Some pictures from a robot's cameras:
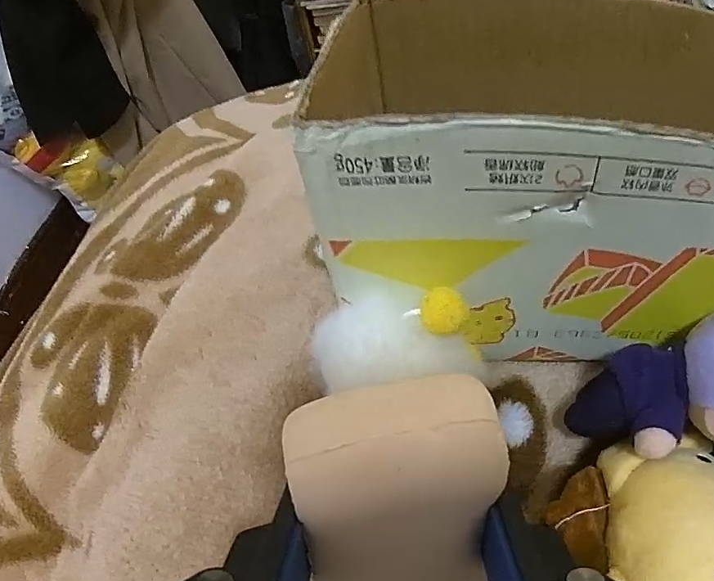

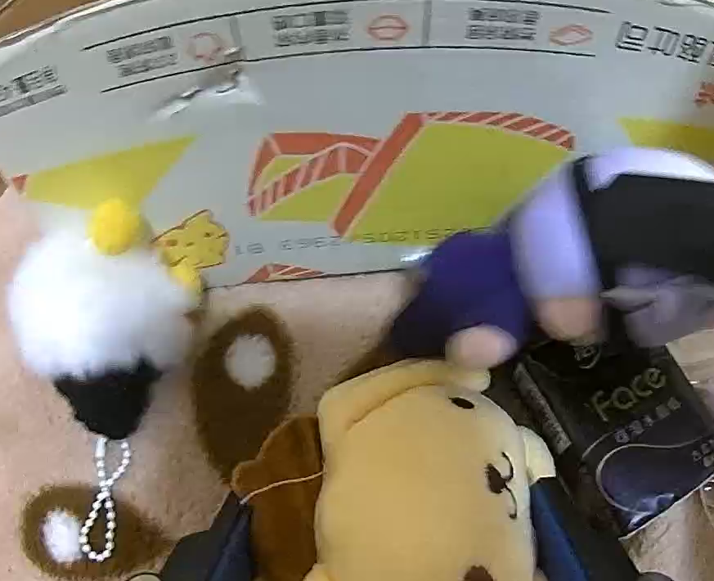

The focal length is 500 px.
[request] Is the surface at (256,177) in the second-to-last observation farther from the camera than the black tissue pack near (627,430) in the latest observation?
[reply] Yes
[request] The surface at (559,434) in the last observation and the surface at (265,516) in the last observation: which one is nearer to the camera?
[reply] The surface at (265,516) in the last observation
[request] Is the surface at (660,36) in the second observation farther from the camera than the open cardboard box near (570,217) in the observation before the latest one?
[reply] No
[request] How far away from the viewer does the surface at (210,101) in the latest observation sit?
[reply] About 111 millimetres
